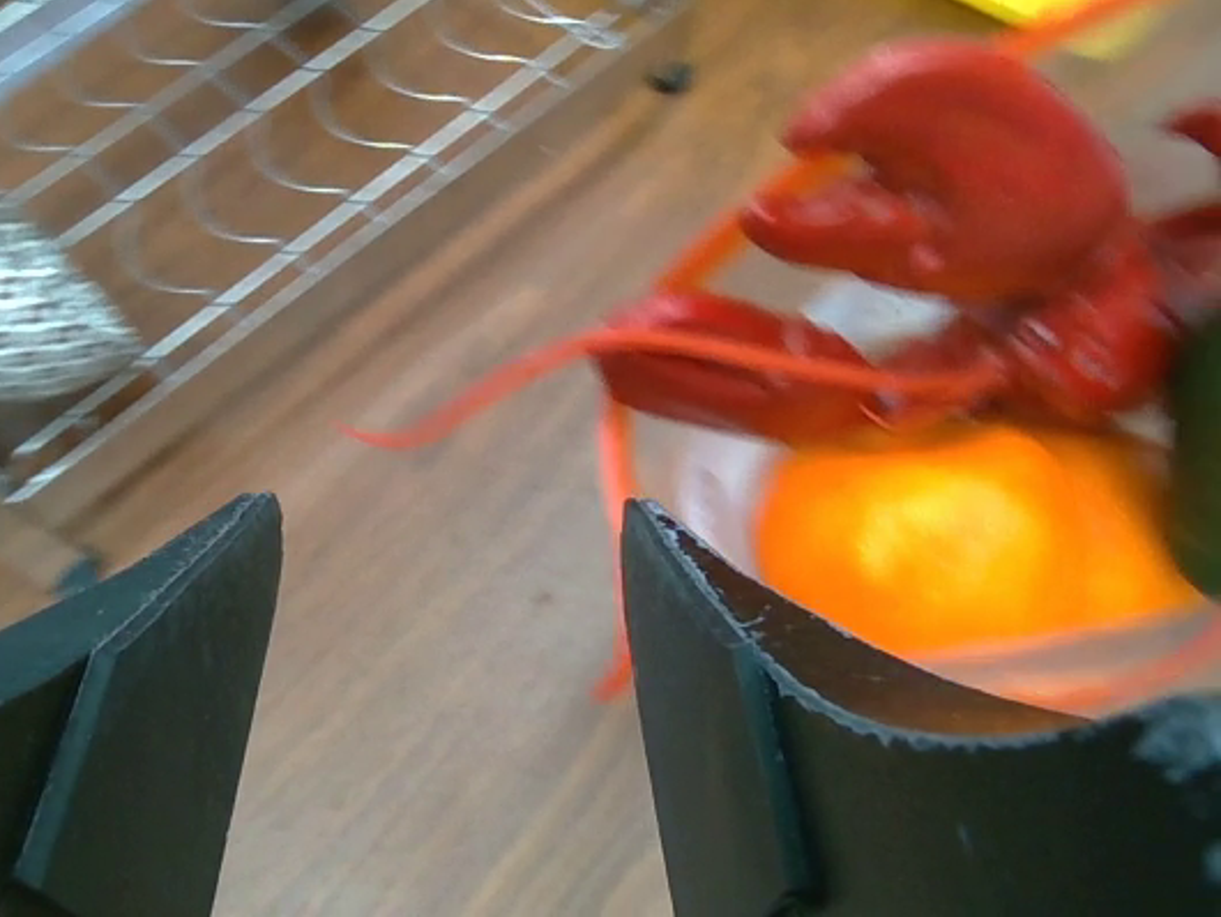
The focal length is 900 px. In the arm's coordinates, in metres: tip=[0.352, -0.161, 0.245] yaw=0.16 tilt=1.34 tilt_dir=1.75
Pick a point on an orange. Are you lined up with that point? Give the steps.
Orange: pixel (968, 535)
Going straight down, the gripper lands at: (520, 718)
Gap right in the picture: about 0.106 m
Gap up in the picture: about 0.011 m
Picture right, in the arm's axes = (cos(yaw), sin(yaw)) = (cos(0.16), sin(0.16)) = (0.987, 0.159)
Picture up, in the arm's axes = (-sin(yaw), cos(yaw)) = (-0.159, 0.987)
Move = gap right * picture right + gap up * picture up = 0.106 * (0.987, 0.159) + 0.011 * (-0.159, 0.987) = (0.103, 0.028) m
Target = tip + move = (0.352, -0.161) + (0.103, 0.028) = (0.455, -0.133) m
Distance to move = sqrt(0.103^2 + 0.028^2) = 0.107 m
Lined up (within 0.02 m)? 0.107 >= 0.02, so no
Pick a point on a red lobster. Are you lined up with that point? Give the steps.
Red lobster: pixel (948, 178)
Going straight down, the gripper lands at: (520, 718)
Gap right in the picture: about 0.088 m
Gap up in the picture: about 0.055 m
Picture right, in the arm's axes = (cos(yaw), sin(yaw)) = (cos(0.16), sin(0.16)) = (0.987, 0.159)
Picture up, in the arm's axes = (-sin(yaw), cos(yaw)) = (-0.159, 0.987)
Move = gap right * picture right + gap up * picture up = 0.088 * (0.987, 0.159) + 0.055 * (-0.159, 0.987) = (0.078, 0.068) m
Target = tip + move = (0.352, -0.161) + (0.078, 0.068) = (0.430, -0.093) m
Distance to move = sqrt(0.078^2 + 0.068^2) = 0.103 m
Lined up (within 0.02 m)? 0.103 >= 0.02, so no
